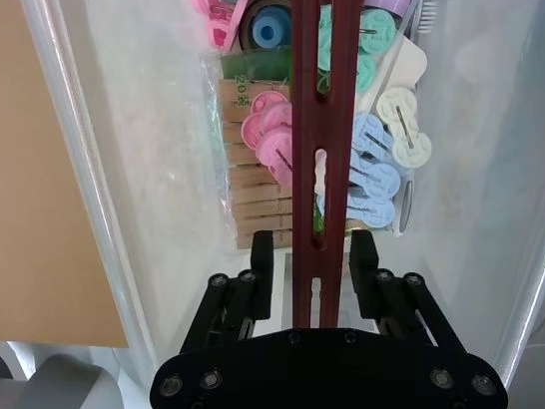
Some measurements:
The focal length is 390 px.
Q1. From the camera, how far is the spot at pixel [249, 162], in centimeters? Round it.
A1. 29 centimeters

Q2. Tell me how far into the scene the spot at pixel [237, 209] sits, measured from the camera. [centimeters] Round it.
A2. 30 centimeters

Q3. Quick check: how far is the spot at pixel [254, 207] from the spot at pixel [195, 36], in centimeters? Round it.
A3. 13 centimeters

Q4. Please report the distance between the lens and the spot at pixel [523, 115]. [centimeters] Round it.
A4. 28 centimeters

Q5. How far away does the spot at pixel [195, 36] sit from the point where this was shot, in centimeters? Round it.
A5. 27 centimeters

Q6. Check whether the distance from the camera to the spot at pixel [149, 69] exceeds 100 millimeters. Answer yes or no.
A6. yes

